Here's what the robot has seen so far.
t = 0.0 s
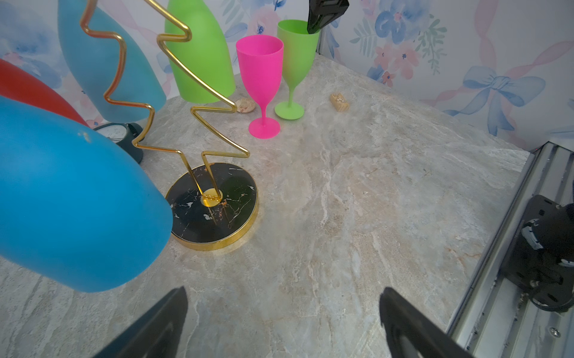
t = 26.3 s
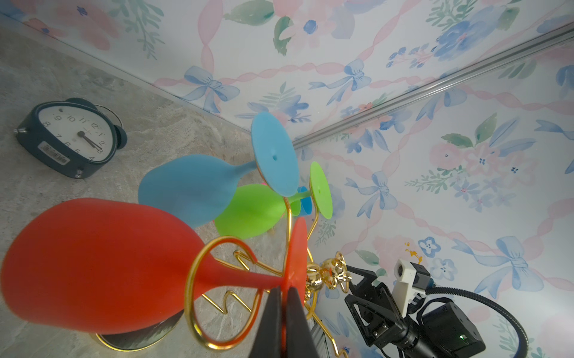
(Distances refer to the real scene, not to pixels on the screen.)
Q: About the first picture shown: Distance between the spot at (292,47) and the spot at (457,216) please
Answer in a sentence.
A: As the crow flies, the spot at (292,47) to the spot at (457,216) is 16.1 inches.
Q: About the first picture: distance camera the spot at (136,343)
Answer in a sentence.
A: The z-distance from the camera to the spot at (136,343) is 2.5 inches.
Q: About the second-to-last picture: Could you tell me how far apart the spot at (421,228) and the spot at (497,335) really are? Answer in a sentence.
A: Measured point to point, the spot at (421,228) and the spot at (497,335) are 5.6 inches apart.
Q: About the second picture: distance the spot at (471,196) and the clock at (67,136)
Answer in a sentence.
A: The Euclidean distance from the spot at (471,196) to the clock at (67,136) measures 38.0 inches.
